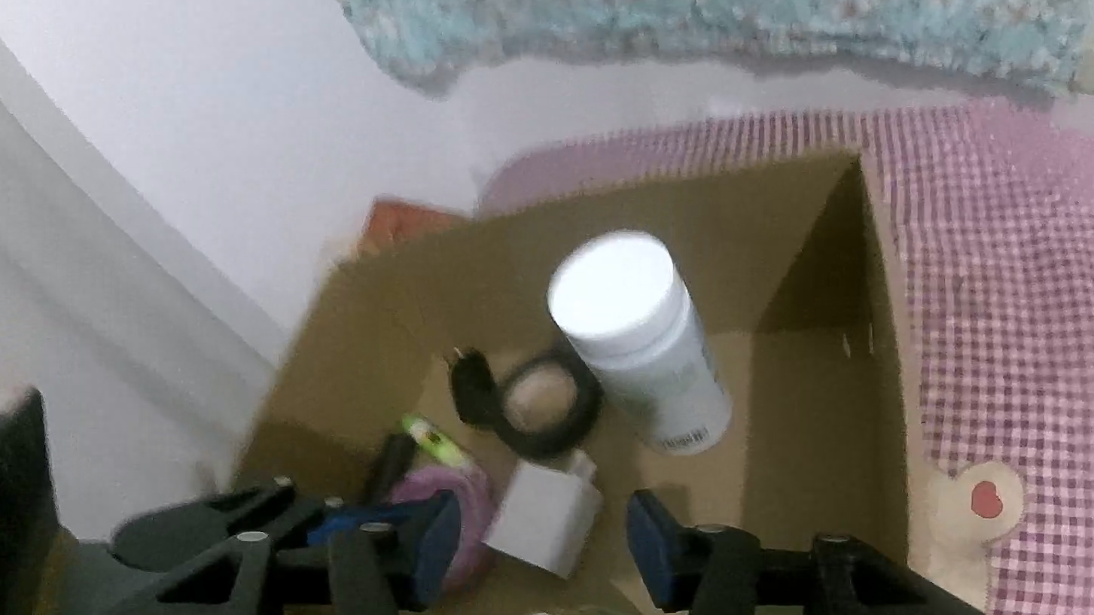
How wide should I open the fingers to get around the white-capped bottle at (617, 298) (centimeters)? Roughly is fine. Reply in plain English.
Measured across, the white-capped bottle at (617, 298) comes to 4 cm.
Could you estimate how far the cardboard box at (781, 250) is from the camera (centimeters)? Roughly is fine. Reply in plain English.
The depth of the cardboard box at (781, 250) is 23 cm.
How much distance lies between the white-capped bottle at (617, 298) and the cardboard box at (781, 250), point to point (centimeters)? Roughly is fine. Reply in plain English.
Straight-line distance, the white-capped bottle at (617, 298) to the cardboard box at (781, 250): 9 cm.
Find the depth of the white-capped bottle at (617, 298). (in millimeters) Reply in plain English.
The estimated depth of the white-capped bottle at (617, 298) from the camera is 201 mm.
